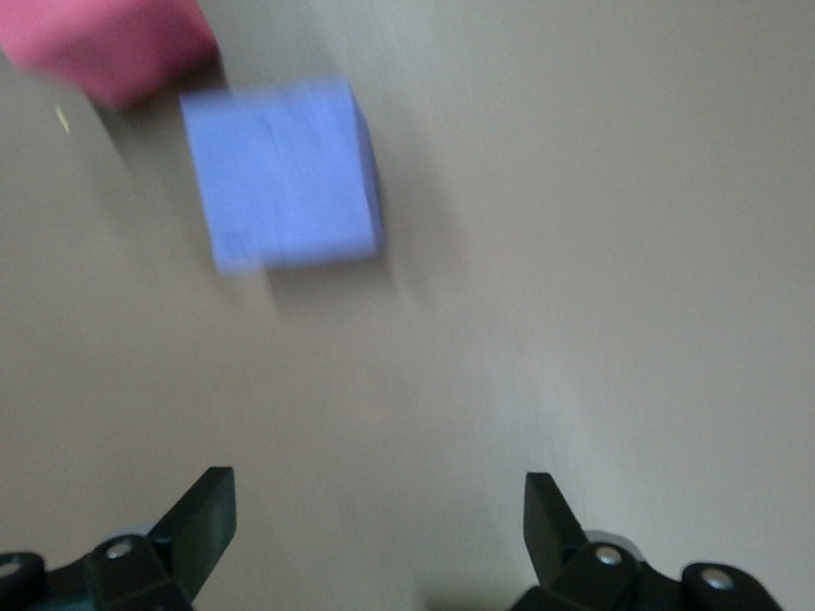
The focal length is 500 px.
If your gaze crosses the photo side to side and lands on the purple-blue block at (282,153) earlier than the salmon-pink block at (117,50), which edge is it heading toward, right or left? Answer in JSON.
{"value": "left"}
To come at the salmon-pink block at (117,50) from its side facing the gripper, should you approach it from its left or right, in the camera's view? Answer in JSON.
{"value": "right"}
